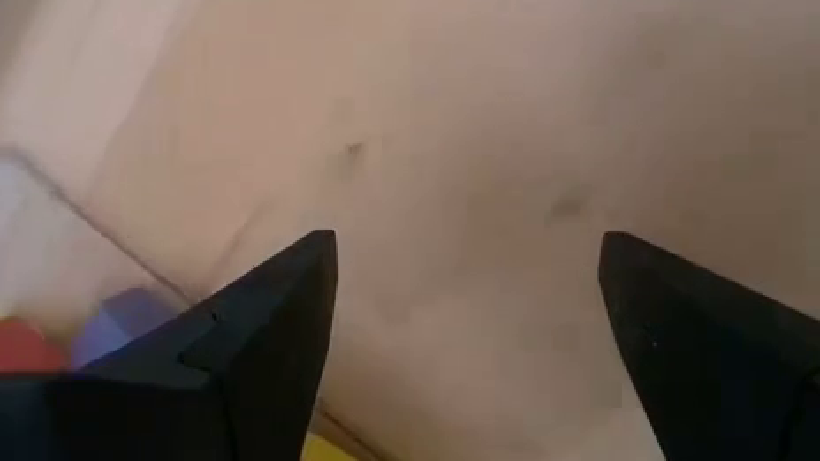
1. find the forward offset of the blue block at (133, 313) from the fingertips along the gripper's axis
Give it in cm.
3.4
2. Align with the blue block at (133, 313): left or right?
left
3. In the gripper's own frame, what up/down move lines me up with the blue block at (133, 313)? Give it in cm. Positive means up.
-3.4
